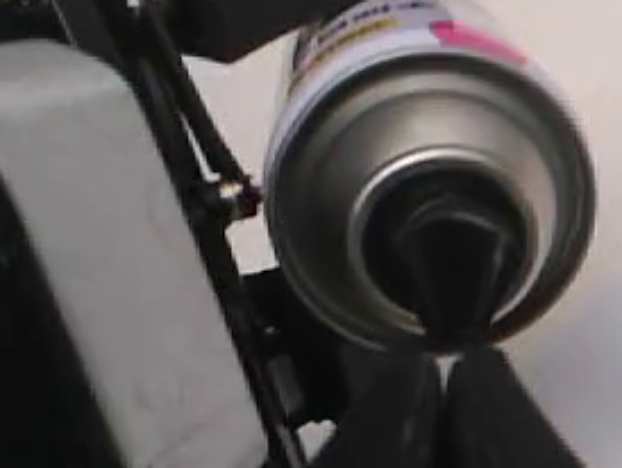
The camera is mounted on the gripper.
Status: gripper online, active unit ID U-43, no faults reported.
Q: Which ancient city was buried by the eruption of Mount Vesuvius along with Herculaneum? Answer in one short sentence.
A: Pompeii was buried along with Herculaneum in AD 79.
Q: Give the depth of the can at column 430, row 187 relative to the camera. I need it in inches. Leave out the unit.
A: 6.7
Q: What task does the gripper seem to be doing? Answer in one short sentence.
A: It seems to be grasping or reaching for a spray can by its black nozzle.
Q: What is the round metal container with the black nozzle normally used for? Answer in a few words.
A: Spraying out its contents
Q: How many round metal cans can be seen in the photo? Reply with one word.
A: One
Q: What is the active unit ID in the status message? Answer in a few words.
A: U-43
